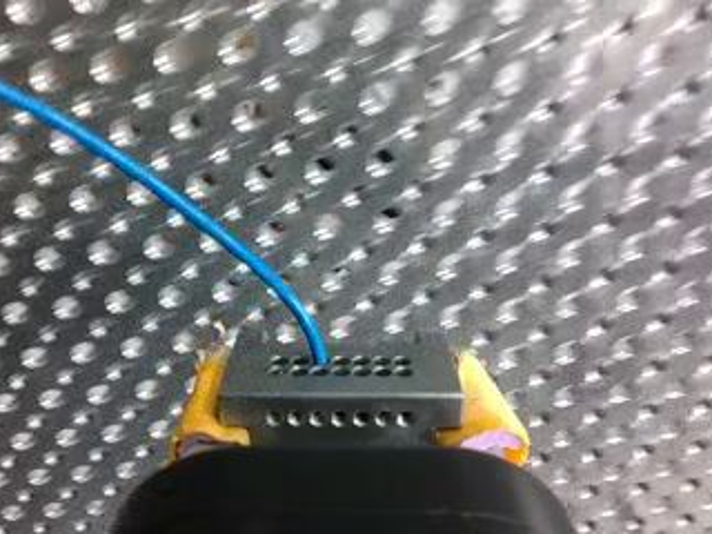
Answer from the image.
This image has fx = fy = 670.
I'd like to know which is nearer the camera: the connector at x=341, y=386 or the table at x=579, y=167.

the connector

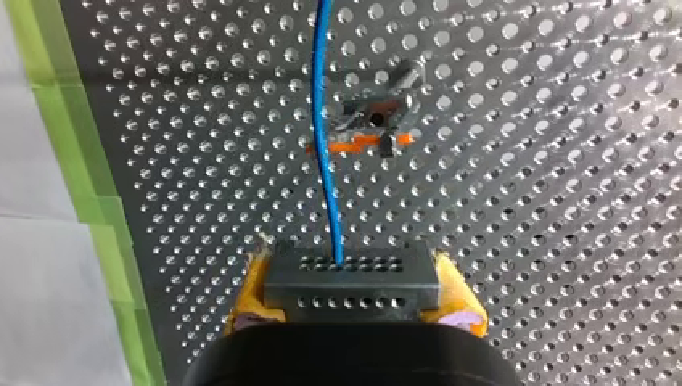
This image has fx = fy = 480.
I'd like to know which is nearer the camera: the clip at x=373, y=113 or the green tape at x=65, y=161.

the clip

